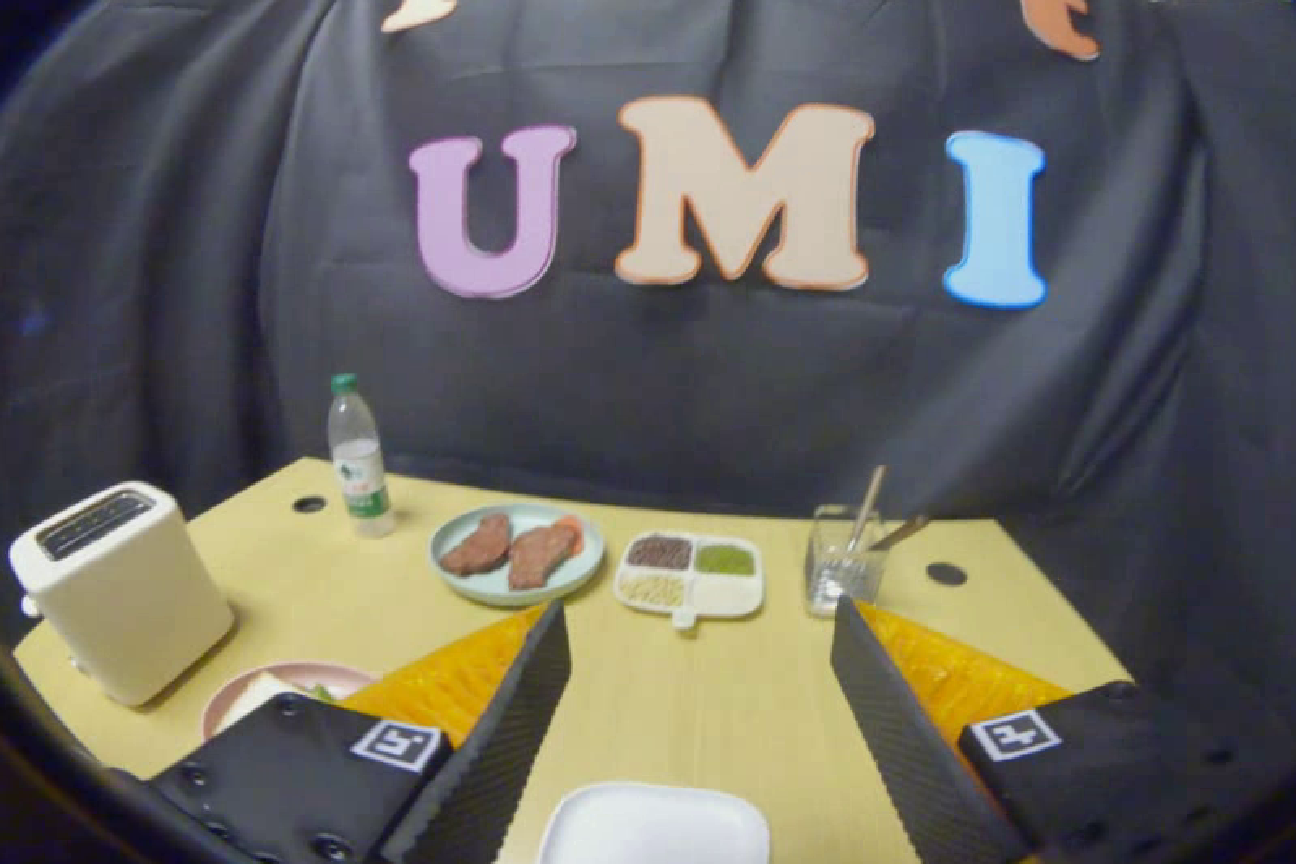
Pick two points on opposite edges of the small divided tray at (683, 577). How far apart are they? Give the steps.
True span ≈ 16.0 cm
Edges: (616, 571), (763, 588)
Span in the image = √((763 − 616)² + (588 − 571)²) = 148 px
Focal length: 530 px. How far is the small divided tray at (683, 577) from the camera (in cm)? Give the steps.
Depth = focal length × true span / span in the image = 530 × 16.0 / 148 = 57.3 cm
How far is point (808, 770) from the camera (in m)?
0.301
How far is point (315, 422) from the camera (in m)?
0.780
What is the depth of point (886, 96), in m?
0.551
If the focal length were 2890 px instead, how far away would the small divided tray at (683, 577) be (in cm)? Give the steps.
Depth = focal length × true span / span in the image = 2890 × 16.0 / 148 = 312.4 cm
